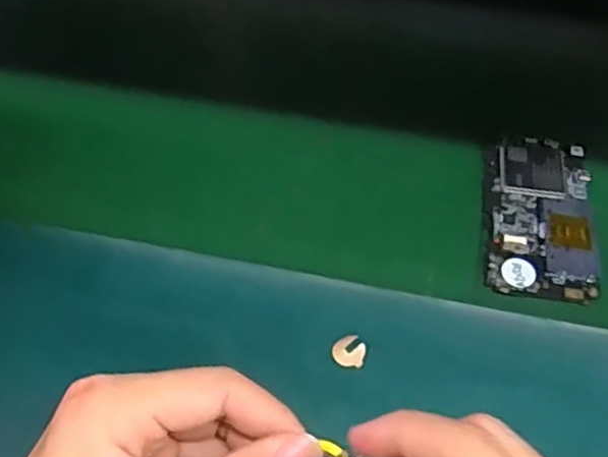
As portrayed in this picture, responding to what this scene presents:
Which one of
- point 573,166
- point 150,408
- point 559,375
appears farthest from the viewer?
point 573,166

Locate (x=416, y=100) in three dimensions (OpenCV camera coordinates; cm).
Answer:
(11.7, -13.4, 71.0)

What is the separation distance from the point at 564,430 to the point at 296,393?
143 millimetres

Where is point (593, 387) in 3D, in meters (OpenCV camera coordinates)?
(0.156, 0.086, 0.364)

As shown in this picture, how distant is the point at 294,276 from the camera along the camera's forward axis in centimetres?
39.1

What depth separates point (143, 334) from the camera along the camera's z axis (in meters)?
0.389

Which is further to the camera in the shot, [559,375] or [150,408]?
[559,375]

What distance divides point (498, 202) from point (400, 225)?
2.57 inches

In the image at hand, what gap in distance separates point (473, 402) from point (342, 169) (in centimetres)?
17.5

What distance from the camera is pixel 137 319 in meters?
0.393

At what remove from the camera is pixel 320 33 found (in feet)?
2.215

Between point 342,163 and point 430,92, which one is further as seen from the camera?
point 430,92

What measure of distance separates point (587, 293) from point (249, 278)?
19.9 centimetres

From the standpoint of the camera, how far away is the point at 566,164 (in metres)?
0.451

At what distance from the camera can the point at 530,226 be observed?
0.423m

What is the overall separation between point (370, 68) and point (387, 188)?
0.922ft

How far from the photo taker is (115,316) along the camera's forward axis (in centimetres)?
39.4

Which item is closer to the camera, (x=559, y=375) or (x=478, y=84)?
(x=559, y=375)

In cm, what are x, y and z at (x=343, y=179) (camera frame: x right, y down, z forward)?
(2.7, -3.3, 45.3)

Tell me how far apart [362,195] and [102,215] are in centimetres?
16.6

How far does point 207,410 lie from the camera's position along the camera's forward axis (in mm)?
247

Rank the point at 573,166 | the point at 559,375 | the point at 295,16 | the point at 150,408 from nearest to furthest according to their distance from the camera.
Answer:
1. the point at 150,408
2. the point at 559,375
3. the point at 573,166
4. the point at 295,16

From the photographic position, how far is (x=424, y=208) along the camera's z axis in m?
0.439
